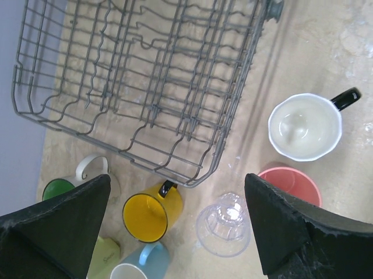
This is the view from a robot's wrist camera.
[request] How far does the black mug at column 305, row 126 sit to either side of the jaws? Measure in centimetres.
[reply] 20.2 centimetres to the right
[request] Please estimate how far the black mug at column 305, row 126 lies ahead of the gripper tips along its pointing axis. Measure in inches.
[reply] 7.4 inches
